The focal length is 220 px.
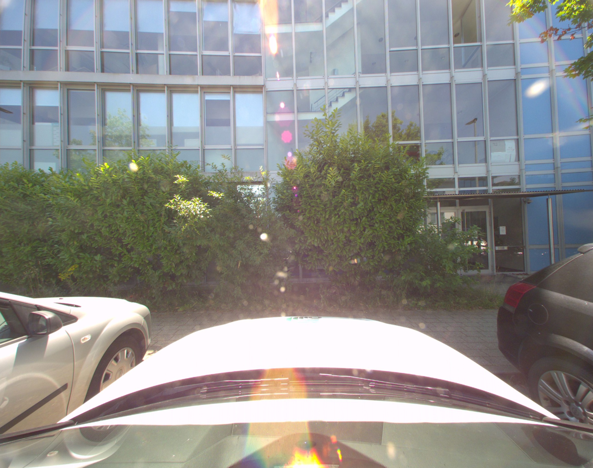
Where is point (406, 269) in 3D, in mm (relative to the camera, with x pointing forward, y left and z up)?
(4706, -2252, -766)

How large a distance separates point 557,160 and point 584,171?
97 cm

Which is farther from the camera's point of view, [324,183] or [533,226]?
[533,226]

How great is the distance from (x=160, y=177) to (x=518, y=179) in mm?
11791

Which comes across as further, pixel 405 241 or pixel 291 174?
pixel 291 174

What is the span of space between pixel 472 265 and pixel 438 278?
0.91 meters

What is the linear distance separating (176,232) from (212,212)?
0.68m

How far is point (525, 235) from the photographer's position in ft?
27.0

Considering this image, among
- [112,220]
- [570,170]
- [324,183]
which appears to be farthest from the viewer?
[570,170]

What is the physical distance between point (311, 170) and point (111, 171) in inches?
152

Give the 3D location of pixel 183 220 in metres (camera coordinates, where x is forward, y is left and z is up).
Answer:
(4.56, 2.40, 0.25)

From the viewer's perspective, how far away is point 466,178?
8.65 meters

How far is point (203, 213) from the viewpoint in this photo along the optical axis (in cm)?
369

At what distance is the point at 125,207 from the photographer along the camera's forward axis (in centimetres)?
471

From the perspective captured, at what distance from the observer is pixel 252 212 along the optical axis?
14.7 feet

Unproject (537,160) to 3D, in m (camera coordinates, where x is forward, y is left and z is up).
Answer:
(8.29, -8.84, 2.68)

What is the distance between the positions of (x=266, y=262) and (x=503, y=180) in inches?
415

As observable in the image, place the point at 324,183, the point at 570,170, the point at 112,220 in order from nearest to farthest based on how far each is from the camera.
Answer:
the point at 324,183 → the point at 112,220 → the point at 570,170

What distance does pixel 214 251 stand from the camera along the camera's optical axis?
180 inches

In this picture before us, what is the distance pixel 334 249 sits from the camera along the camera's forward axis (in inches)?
173

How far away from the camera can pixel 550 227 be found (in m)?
6.64

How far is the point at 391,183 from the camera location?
4354 mm
